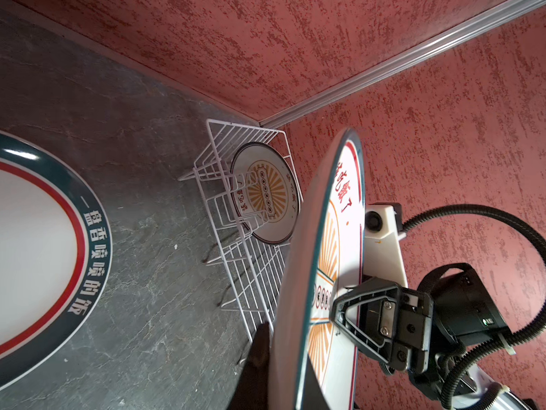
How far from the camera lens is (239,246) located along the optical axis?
1.692ft

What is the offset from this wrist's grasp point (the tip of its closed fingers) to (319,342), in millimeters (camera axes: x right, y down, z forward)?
(30, 34, 58)

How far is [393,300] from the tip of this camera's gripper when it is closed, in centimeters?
16.0

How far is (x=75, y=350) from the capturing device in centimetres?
24.1

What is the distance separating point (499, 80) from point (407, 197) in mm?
342

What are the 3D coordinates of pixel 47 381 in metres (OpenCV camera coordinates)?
(-0.210, 0.153, 0.219)

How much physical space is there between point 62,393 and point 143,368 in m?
0.079

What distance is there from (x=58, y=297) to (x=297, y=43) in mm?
528

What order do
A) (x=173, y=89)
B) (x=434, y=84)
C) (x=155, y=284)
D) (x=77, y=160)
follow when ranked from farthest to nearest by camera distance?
(x=434, y=84) → (x=173, y=89) → (x=155, y=284) → (x=77, y=160)

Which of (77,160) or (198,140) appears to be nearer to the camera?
(77,160)

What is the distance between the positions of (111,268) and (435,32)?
0.834 m

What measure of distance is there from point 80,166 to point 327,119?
26.53 inches

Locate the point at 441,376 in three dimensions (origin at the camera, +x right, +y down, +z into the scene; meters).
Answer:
(0.189, 0.179, 0.256)

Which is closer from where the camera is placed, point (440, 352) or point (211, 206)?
point (440, 352)

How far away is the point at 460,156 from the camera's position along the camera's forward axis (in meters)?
0.622

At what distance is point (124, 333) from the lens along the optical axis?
0.282m

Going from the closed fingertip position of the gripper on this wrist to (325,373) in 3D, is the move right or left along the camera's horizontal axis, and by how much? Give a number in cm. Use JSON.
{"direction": "right", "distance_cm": 3.6}

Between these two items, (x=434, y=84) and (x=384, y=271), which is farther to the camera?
(x=434, y=84)

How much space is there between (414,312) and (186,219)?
0.349m

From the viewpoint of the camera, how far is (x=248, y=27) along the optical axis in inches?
15.53

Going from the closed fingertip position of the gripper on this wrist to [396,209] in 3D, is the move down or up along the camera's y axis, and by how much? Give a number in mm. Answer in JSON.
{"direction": "up", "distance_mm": 46}

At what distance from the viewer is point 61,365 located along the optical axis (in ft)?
0.752

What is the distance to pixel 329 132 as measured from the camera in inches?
30.12

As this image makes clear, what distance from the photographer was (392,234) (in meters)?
0.226

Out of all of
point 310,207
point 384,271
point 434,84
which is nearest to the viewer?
point 310,207

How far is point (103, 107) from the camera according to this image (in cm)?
32.2

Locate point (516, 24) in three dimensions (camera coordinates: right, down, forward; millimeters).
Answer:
(598, -414, 552)
